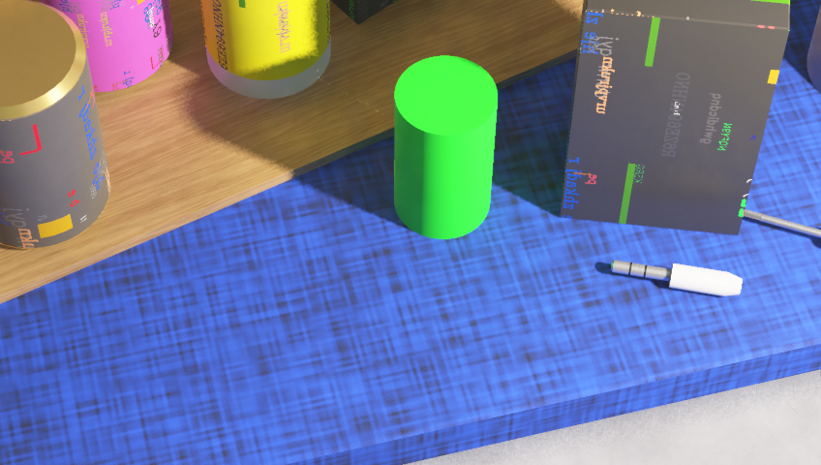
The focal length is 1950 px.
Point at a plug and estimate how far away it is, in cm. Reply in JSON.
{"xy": [684, 277], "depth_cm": 96.5}
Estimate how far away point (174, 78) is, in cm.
104.3
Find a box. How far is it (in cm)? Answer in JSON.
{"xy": [671, 109], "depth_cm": 92.0}
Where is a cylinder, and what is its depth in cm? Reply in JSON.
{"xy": [443, 146], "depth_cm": 93.0}
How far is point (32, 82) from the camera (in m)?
0.90
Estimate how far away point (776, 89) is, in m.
1.05
